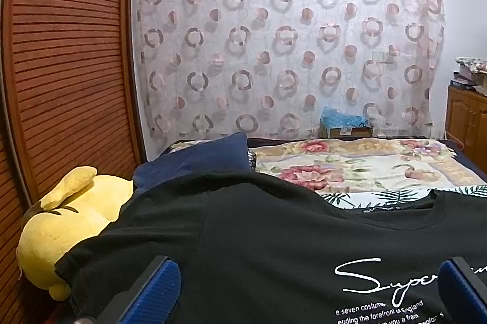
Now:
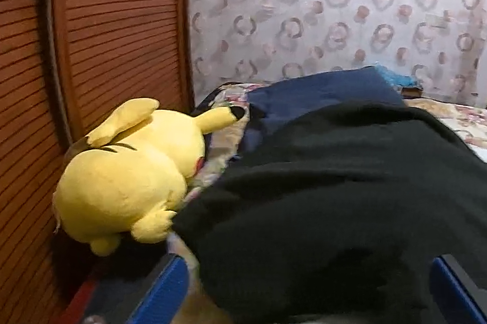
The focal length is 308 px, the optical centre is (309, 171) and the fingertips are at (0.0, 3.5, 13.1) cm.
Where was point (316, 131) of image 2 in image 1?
[160, 202]
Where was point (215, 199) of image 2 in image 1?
[78, 253]
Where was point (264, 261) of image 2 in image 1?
[101, 294]
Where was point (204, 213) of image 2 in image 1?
[72, 262]
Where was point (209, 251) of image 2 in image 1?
[78, 287]
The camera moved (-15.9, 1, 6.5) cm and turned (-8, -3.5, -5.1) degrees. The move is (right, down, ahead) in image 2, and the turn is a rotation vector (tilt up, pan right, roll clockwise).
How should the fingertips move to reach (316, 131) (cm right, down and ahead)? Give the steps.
Match in image 1: (160, 202)
Lens distortion: too large to triangulate
Estimated depth ≈ 26.6 cm
Right of the camera = (x − centre x) × depth ÷ focal length = (316 − 309) × 26.6 ÷ 308 = 0.6 cm
Down from the camera = (y − centre y) × depth ÷ focal length = (131 − 171) × 26.6 ÷ 308 = -3.5 cm
From the fingertips = (right, down, depth) − fingertips = (0.6, -3.5, 26.6) − (0.0, 3.5, 13.1) = (0.6, -7.0, 13.5) cm
Would closing now pinch that exact spot? no
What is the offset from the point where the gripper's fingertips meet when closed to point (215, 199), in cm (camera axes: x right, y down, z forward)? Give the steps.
Match in image 1: (78, 253)
Lens distortion: too large to triangulate
Estimated depth ≈ 19.7 cm
Right of the camera ≈ -6.2 cm
Down from the camera ≈ 1.9 cm
From the fingertips = (right, down, depth) − fingertips = (-6.2, 1.9, 19.7) − (0.0, 3.5, 13.1) = (-6.2, -1.6, 6.6) cm
Would closing now pinch that exact spot? no
